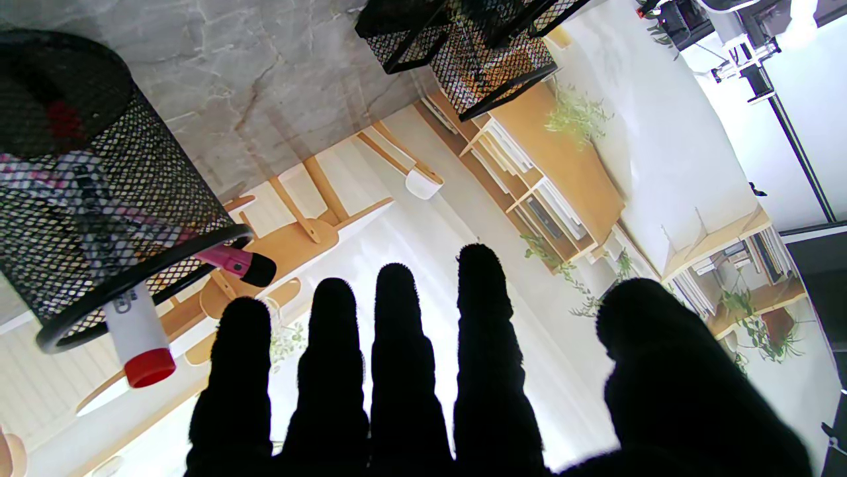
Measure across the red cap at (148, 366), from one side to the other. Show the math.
Real size ≈ 1.1 cm
Edges: (143, 352), (155, 382)
Apparent size = √((155 − 143)² + (382 − 352)²) = 32 px
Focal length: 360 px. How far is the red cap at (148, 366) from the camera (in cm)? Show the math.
Depth = focal length × real size / apparent size = 360 × 1.1 / 32 = 12.4 cm
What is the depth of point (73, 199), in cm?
13.3
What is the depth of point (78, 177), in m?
0.136
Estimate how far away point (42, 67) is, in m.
0.135
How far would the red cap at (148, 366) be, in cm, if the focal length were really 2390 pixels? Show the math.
Depth = focal length × real size / apparent size = 2390 × 1.1 / 32 = 82.2 cm
